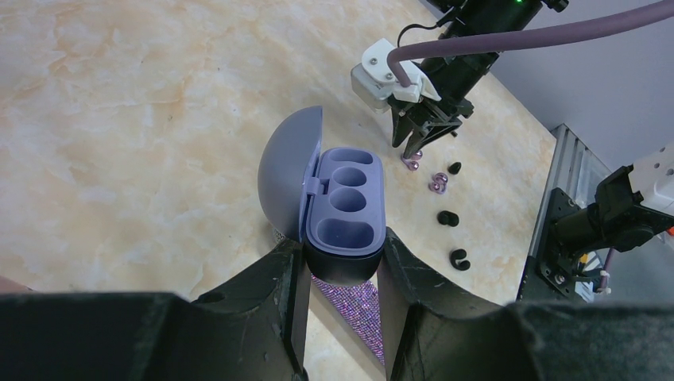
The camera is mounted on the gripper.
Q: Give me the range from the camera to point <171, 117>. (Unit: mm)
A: ~329mm.
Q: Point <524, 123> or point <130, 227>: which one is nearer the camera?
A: Point <130, 227>.
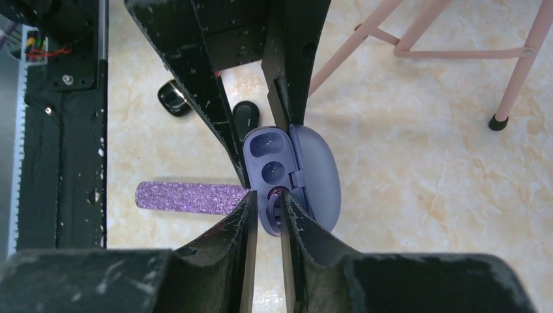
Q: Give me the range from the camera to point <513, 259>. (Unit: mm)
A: ~374mm.
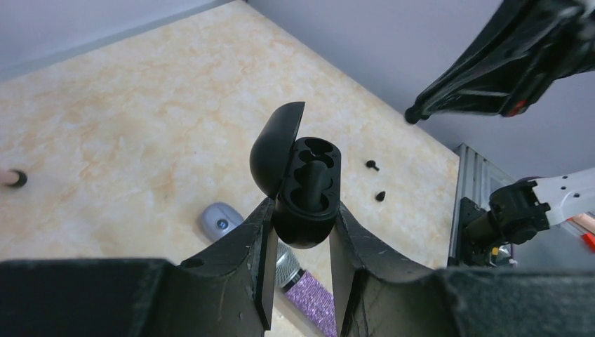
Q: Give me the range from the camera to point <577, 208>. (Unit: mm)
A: ~454mm.
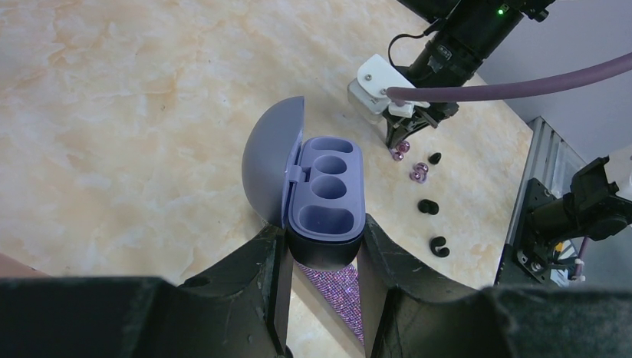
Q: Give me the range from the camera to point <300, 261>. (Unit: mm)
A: ~116mm.
